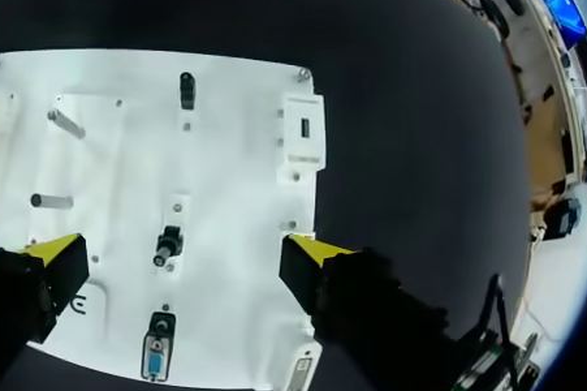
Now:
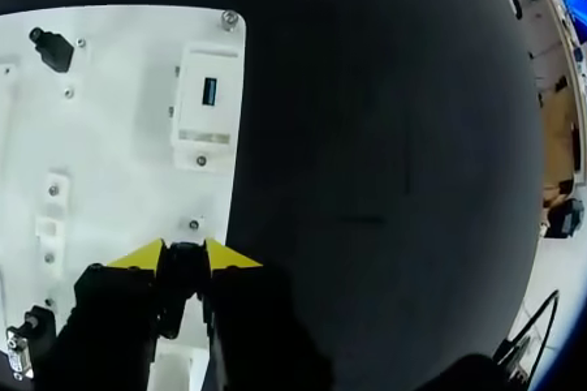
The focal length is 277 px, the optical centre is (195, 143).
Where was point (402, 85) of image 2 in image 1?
[414, 116]
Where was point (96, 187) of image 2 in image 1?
[215, 201]
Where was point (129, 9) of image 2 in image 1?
[225, 60]
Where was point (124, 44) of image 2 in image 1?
[226, 90]
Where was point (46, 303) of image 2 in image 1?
[163, 308]
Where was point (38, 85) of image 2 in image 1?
[152, 118]
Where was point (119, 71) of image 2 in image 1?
[226, 110]
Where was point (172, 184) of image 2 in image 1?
[275, 195]
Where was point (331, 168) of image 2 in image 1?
[372, 179]
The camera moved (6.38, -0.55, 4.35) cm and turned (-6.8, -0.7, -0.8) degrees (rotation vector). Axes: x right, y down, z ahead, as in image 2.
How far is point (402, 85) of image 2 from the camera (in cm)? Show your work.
Same point in image 1: (414, 116)
Lens distortion: too large to triangulate
Depth ≈ 13.7 cm
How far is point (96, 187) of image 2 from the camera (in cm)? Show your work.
Same point in image 1: (215, 201)
Lens distortion: small
Without the rotation = (215, 201) rotated by (6.8, 0.7, 0.8) degrees = (217, 168)
Shift in x = 217 − 96 = 121 px
Pixels from centre = 217 − 195 = 22 px
Depth = (focal length × move right − pixels from centre × move ahead) ÷ shift = (277 × 6.38 − 22 × 4.35) ÷ 121 = (1767.26 − 95.7) ÷ 121 = 1671.56 ÷ 121 = 13.8 cm
